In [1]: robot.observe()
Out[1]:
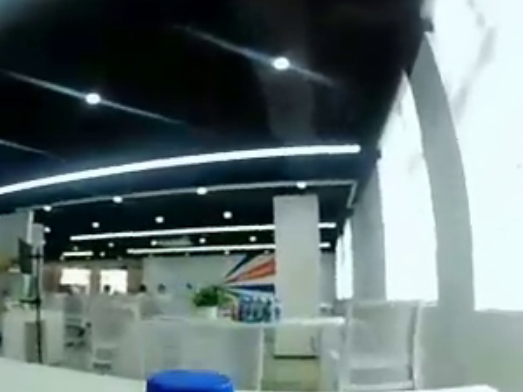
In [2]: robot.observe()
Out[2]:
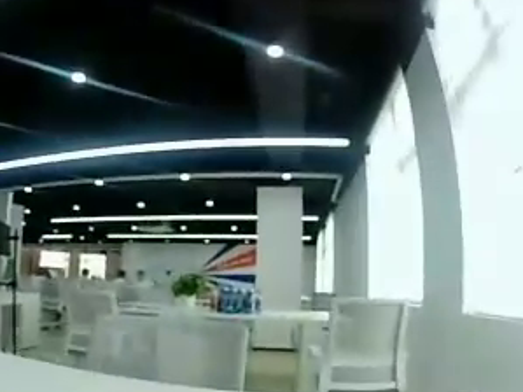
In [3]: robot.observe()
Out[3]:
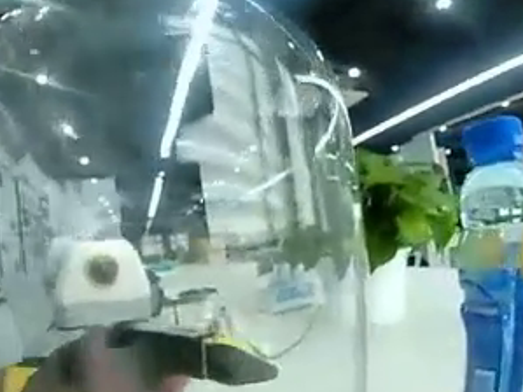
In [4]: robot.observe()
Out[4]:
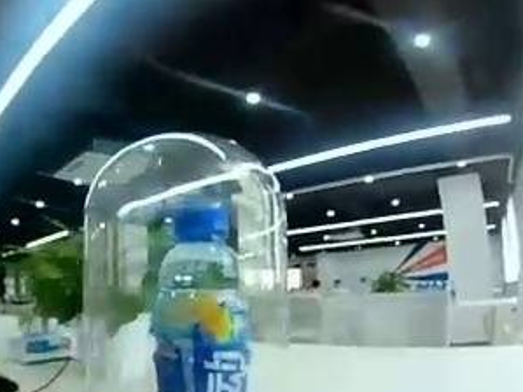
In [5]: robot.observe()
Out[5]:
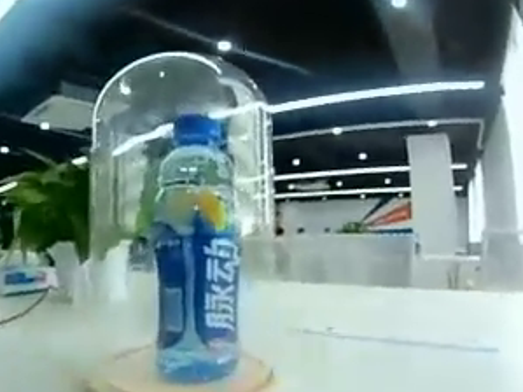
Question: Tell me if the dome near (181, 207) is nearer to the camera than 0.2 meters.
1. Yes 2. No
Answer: 2.

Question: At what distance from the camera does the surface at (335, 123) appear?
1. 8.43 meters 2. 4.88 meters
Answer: 2.

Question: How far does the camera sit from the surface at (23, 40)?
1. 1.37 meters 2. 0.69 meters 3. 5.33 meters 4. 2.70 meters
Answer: 4.

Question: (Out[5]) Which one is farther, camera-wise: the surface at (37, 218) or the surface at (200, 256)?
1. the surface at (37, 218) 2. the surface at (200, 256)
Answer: 1.

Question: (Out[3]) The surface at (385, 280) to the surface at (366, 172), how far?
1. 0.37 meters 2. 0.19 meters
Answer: 2.

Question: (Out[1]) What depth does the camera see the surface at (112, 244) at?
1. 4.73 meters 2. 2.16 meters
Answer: 1.

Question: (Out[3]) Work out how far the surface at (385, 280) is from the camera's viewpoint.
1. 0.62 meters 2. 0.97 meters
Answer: 1.

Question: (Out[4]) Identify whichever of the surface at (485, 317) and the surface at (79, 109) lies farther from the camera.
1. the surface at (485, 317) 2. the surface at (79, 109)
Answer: 2.

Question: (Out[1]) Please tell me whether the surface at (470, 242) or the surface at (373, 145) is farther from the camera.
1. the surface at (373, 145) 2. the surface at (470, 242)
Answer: 1.

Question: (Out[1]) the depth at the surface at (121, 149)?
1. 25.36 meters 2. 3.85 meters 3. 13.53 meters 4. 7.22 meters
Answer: 2.

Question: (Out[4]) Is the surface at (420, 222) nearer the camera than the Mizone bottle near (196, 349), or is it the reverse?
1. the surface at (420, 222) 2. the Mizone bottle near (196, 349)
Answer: 2.

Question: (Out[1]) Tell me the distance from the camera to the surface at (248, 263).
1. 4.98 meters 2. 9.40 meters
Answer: 1.

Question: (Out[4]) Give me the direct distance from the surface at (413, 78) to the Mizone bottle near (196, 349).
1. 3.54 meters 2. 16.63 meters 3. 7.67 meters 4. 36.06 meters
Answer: 1.

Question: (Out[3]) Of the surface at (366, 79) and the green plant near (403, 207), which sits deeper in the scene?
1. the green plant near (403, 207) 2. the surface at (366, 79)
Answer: 2.

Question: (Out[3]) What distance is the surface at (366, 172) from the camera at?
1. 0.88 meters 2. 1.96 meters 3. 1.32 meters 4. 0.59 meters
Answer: 4.

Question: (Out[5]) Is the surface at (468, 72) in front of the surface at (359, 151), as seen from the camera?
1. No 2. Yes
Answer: 2.

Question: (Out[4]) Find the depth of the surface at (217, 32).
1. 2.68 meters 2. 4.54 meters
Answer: 1.

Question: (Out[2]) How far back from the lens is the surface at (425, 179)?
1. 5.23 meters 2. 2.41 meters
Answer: 2.

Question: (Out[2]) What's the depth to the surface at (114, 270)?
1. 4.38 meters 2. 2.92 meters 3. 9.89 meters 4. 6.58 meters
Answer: 1.

